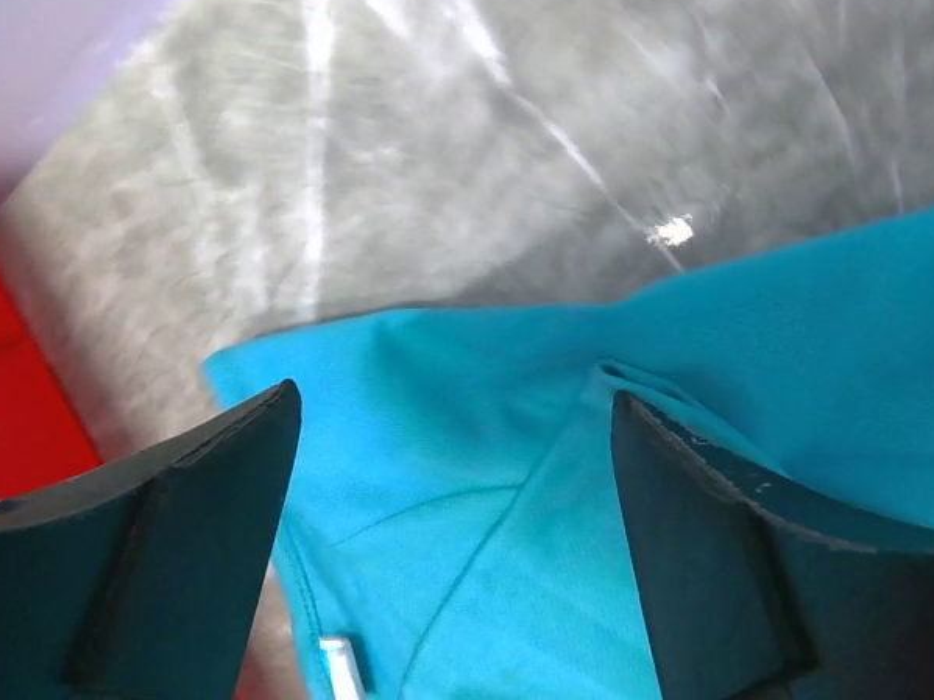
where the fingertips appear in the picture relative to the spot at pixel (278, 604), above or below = above
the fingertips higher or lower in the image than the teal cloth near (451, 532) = higher
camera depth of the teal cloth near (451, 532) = 8 inches
